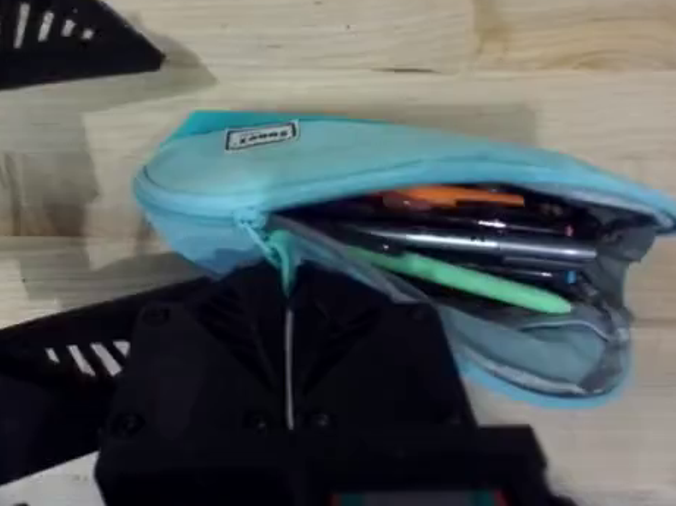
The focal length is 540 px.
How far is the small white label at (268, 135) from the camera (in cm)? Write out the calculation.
Physical size ≈ 3.0 cm
Edges: (226, 141), (298, 131)
Apparent size = sqrt((298 - 226)^2 + (141 - 131)^2) = 73 px
Distance from the camera = focal length * physical size / apparent size = 540 * 3.0 / 73 = 22.2 cm
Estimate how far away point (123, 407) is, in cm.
13.5
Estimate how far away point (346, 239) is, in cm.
23.7
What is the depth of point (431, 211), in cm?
25.0
